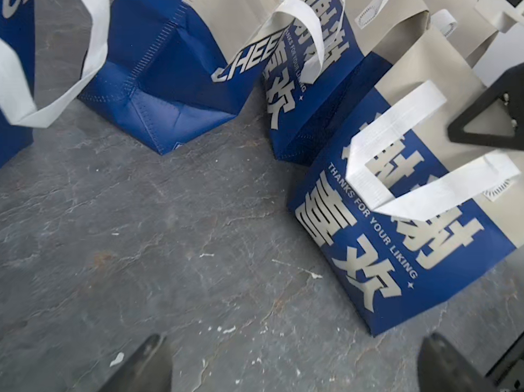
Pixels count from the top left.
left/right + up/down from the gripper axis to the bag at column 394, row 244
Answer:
Right by 10.7 cm, down by 16.8 cm.
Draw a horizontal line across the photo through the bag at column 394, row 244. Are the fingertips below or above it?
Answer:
Below.
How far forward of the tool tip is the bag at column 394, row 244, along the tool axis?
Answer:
About 22.9 cm.
